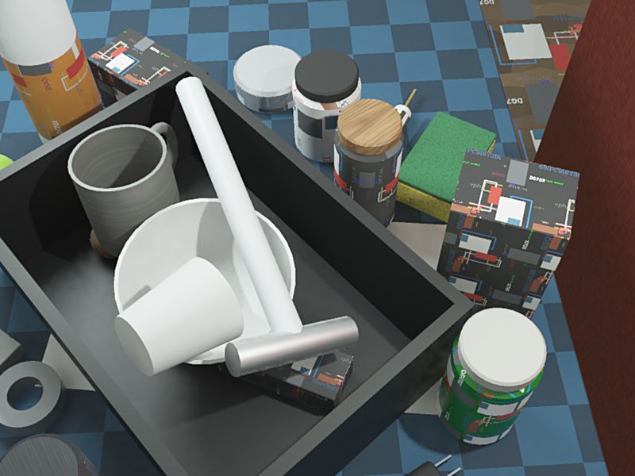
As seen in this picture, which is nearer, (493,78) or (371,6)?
(493,78)

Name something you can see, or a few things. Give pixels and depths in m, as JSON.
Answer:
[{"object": "hammer", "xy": [257, 259], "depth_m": 0.608}, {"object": "cup", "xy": [180, 318], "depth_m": 0.547}]

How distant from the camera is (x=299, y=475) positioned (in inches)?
21.39

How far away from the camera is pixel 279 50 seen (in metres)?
0.875

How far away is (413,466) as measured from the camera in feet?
2.080

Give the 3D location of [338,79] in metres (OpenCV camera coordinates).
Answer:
(0.021, -0.160, 0.743)

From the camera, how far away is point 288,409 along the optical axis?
0.659 meters

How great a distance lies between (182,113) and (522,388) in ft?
1.448

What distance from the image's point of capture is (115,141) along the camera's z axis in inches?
27.28

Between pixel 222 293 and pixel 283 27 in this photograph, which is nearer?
pixel 222 293

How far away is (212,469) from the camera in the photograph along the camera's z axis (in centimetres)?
63.1

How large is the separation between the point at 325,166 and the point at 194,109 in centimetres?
19.7

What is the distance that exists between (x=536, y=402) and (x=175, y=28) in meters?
0.636

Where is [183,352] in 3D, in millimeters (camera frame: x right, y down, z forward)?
(-100, 86, 553)

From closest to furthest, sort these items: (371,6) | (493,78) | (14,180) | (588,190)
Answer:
(14,180) < (493,78) < (371,6) < (588,190)

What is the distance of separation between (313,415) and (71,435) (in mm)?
216

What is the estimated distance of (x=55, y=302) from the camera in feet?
2.372

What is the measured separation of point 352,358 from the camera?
64.7cm
